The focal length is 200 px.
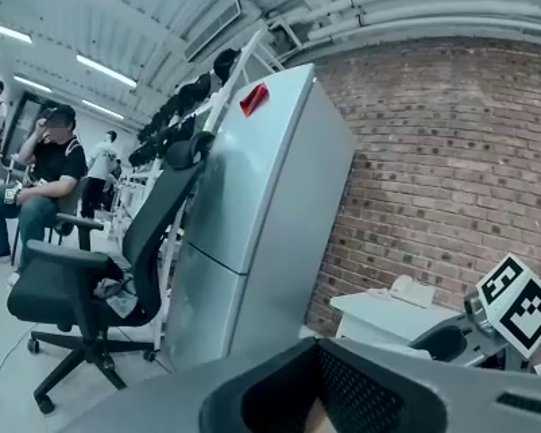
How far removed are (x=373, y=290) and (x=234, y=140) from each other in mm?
833

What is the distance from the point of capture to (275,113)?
0.756 meters

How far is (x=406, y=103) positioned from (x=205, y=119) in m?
1.227

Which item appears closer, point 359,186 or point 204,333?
point 204,333

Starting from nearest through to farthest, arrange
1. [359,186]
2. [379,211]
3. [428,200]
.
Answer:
[428,200] → [379,211] → [359,186]

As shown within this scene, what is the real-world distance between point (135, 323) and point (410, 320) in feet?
3.039

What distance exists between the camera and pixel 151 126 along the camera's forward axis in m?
2.416

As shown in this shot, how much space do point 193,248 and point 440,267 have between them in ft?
3.678

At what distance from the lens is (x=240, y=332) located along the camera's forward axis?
0.711 metres

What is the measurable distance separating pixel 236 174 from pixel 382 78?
1.236m

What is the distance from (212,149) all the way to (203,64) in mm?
2225

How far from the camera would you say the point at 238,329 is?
2.291ft

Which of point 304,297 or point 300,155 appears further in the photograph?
point 304,297

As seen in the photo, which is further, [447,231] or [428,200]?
[428,200]

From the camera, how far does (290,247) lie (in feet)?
2.755

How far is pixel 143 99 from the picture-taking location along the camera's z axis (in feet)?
13.631

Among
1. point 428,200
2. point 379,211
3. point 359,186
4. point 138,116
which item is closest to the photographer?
point 428,200

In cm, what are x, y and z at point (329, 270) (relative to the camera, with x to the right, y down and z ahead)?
(32.7, 30.1, 107.3)

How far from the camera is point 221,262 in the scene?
743 mm

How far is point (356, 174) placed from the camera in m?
1.117

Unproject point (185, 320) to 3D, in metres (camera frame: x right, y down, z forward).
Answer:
(-0.405, 0.462, 0.857)

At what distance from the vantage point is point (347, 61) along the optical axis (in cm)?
142.6

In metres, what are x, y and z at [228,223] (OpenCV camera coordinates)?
(-0.156, 0.024, 0.769)
